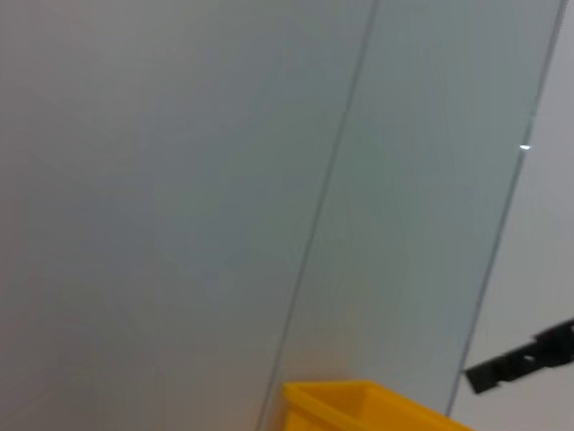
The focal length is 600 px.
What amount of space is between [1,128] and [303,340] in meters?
0.308

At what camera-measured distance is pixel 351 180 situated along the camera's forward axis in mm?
530

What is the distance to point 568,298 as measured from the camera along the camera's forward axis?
0.738 meters

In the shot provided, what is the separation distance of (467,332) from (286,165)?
43.5 cm

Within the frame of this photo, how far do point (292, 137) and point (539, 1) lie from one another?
0.457 metres

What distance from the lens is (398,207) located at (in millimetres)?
596

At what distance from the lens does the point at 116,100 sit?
347 millimetres

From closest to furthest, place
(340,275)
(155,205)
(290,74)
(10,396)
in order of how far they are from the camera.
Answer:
(10,396) → (155,205) → (290,74) → (340,275)

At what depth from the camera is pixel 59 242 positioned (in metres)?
0.339

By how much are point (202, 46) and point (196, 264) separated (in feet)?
0.471

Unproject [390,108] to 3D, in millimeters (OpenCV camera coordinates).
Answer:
(93, -96, 553)

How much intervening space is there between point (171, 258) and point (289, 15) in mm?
191

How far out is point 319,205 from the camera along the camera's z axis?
0.503 metres

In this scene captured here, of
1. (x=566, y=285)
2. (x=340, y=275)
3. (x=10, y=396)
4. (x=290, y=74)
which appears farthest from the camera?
(x=566, y=285)

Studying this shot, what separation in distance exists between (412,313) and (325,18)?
0.339m

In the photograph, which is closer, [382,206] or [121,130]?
[121,130]

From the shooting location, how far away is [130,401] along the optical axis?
398mm

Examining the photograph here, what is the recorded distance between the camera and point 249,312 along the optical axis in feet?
1.518

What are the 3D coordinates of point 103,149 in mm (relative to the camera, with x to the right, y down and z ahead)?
(-105, -38, 347)

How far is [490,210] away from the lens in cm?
76.0

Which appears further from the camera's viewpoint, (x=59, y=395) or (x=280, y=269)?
(x=280, y=269)

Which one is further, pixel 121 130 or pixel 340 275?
pixel 340 275

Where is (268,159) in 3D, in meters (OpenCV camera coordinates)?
(-0.014, -0.041, 0.447)
